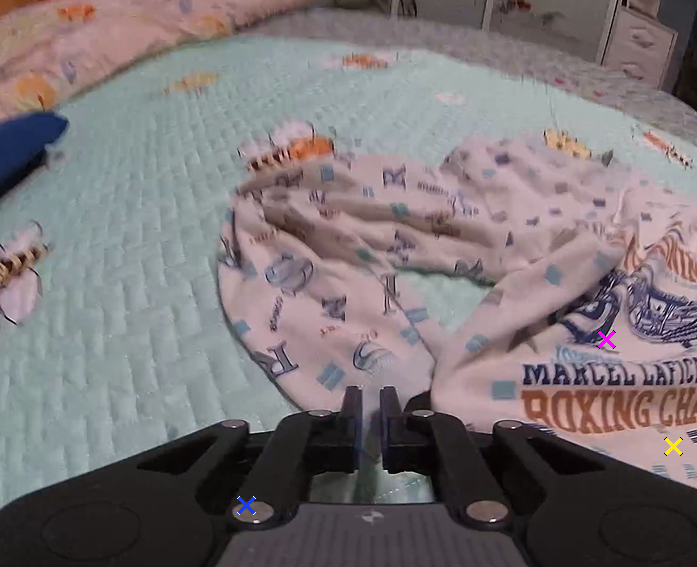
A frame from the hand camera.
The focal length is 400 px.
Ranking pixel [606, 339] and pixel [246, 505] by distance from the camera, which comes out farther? pixel [606, 339]
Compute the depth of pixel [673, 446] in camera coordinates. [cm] 16.0
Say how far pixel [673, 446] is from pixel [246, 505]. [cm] 23.6
